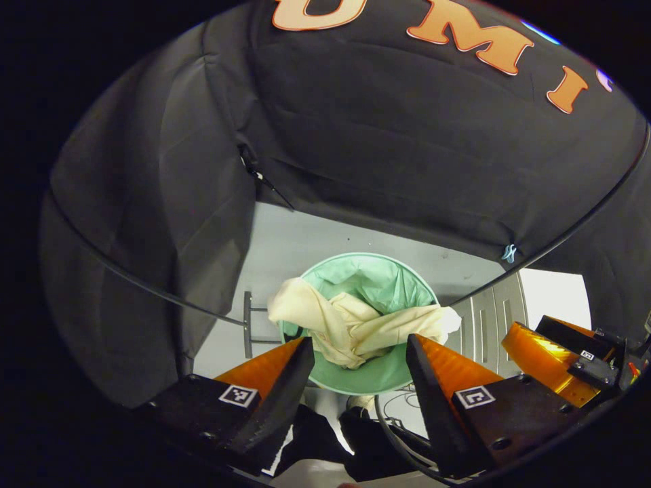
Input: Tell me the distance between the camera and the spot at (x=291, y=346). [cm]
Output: 13.5 cm or so.
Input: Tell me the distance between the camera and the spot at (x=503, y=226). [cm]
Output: 76.0 cm or so.
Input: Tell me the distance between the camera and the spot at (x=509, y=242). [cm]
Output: 83.2 cm or so.
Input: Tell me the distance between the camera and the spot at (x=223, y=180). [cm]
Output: 78.4 cm or so.
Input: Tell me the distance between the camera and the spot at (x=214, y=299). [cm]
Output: 87.4 cm or so.
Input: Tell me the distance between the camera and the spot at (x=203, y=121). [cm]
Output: 55.5 cm or so.
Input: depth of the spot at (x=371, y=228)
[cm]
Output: It's 104.8 cm away.
